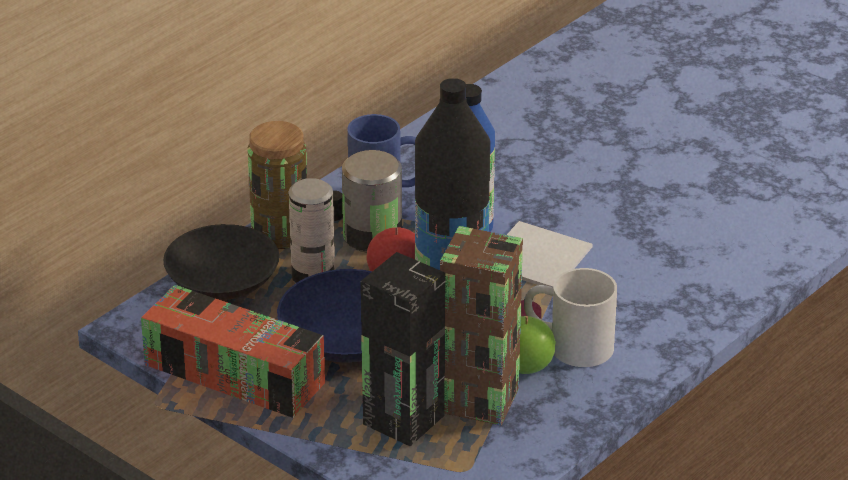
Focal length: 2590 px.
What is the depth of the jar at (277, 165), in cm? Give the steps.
Physical size ≈ 16.0 cm
Edges: (275, 121), (281, 248)
Apparent size = √((281 - 275)² + (248 - 121)²) = 127 px
Depth = focal length × physical size / apparent size = 2590 × 16.0 / 127 = 326.3 cm
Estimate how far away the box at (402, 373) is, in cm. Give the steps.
Physical size ≈ 22.0 cm
Edges: (402, 254), (402, 442)
Apparent size = 442 - 254 = 188 px
Depth = focal length × physical size / apparent size = 2590 × 22.0 / 188 = 303.1 cm
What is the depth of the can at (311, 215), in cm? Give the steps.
Physical size ≈ 11.9 cm
Edges: (310, 178), (313, 274)
Apparent size = √((313 - 310)² + (274 - 178)²) = 96 px
Depth = focal length × physical size / apparent size = 2590 × 11.9 / 96 = 321.1 cm
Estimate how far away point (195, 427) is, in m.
3.867
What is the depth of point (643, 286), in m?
3.175
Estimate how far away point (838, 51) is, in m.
3.616
